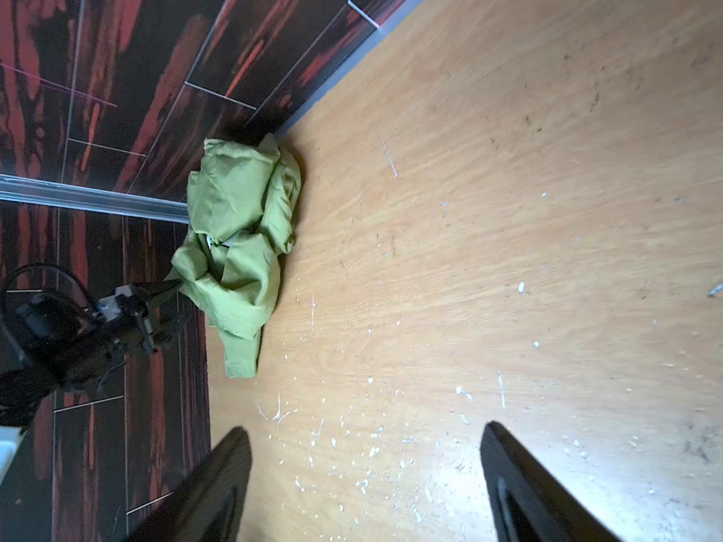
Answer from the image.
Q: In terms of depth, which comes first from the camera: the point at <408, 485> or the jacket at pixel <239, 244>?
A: The point at <408, 485>, I think.
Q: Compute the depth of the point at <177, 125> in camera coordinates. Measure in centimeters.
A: Somewhere near 51.7 cm.
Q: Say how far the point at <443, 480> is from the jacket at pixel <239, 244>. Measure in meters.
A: Somewhere around 0.385 m.
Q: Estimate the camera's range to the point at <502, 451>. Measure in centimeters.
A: The depth is 8.1 cm.
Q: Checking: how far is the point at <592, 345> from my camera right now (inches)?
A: About 8.9 in.
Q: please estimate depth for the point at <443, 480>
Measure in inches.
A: Somewhere near 12.2 in.
